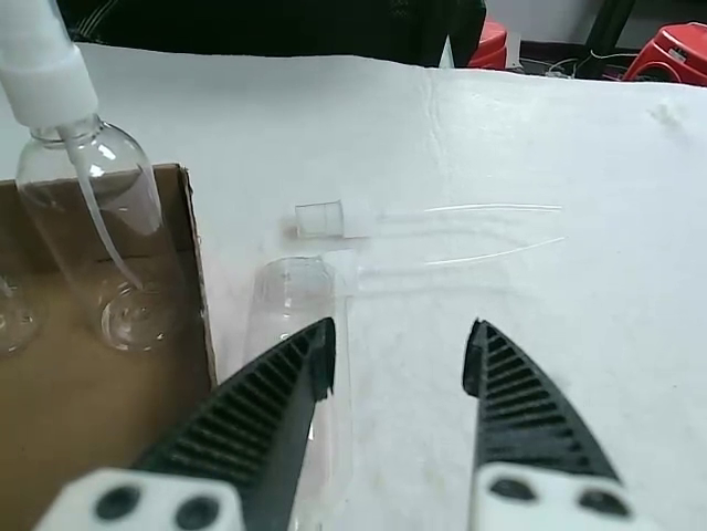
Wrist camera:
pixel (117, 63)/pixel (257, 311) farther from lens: Pixel (117, 63)
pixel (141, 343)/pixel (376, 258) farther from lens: Pixel (376, 258)
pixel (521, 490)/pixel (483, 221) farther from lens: Pixel (483, 221)
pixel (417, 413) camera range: 8.4 inches
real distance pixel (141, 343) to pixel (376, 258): 4.8 inches
